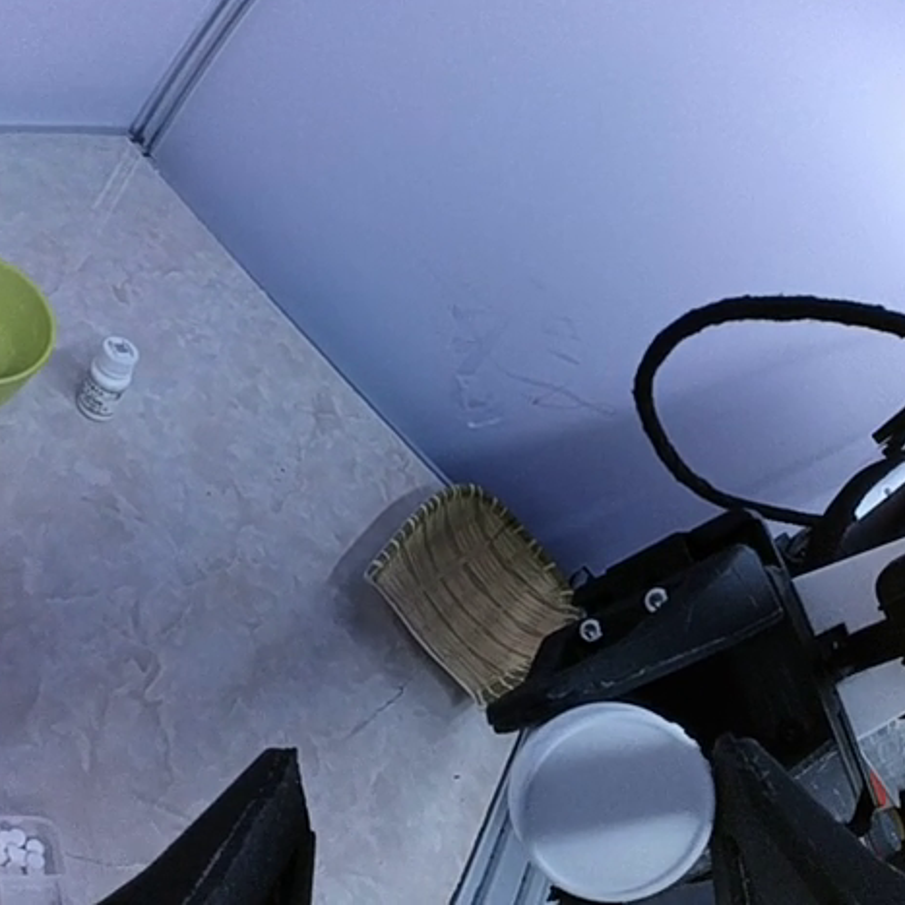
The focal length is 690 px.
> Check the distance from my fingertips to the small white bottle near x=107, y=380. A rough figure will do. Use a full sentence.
From the end effector fingertips to the small white bottle near x=107, y=380 it is 39 cm.
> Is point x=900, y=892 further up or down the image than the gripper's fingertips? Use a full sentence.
Point x=900, y=892 is further down in the image.
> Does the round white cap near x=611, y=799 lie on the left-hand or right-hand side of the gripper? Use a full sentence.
Aligning the TCP with the round white cap near x=611, y=799 requires a shift to the right.
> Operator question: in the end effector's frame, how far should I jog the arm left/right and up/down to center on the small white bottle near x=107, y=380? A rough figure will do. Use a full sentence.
The sideways and vertical offset from the gripper's axis to the small white bottle near x=107, y=380 is 24 cm left and 5 cm down.
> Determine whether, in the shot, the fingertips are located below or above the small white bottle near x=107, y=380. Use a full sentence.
The fingertips appear below the small white bottle near x=107, y=380 in the shot.
